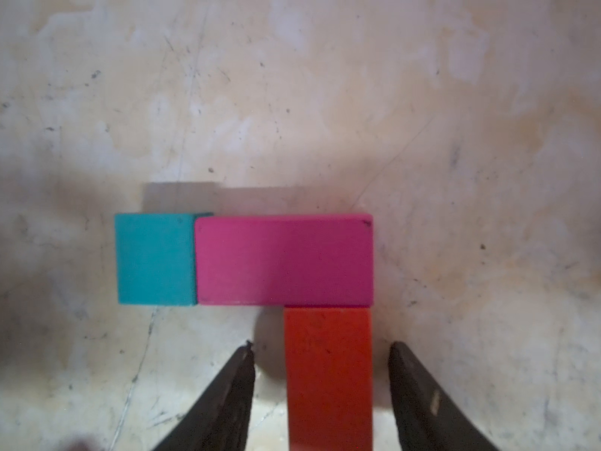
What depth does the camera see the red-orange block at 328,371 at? 0.085 metres
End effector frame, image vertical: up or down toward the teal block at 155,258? up
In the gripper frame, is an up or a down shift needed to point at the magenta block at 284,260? up
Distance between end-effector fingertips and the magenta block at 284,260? 0.042 metres
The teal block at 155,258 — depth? 0.087 metres
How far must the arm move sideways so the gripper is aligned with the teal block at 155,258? left: 0.056 metres
